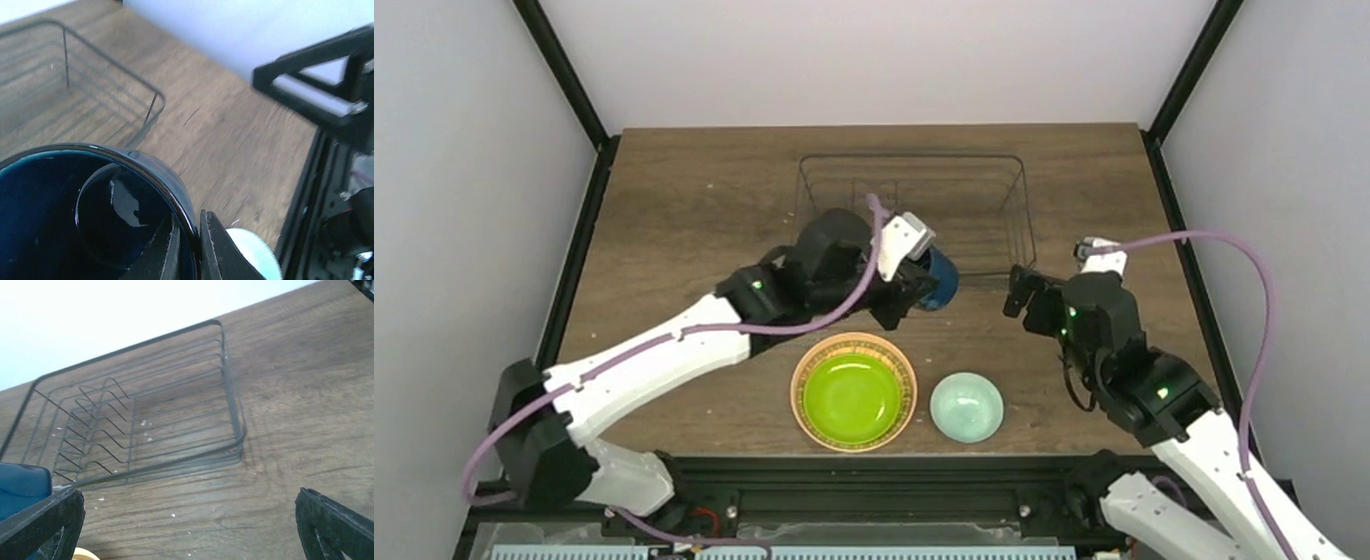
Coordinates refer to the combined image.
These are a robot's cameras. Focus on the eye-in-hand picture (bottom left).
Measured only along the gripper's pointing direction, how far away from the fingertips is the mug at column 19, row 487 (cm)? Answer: 5.3 cm ahead.
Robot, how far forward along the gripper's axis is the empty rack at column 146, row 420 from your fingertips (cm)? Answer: 35.4 cm along the approach axis.
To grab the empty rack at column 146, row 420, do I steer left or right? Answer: That's left.
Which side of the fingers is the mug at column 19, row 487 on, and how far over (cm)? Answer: Best guess: 12.1 cm left.
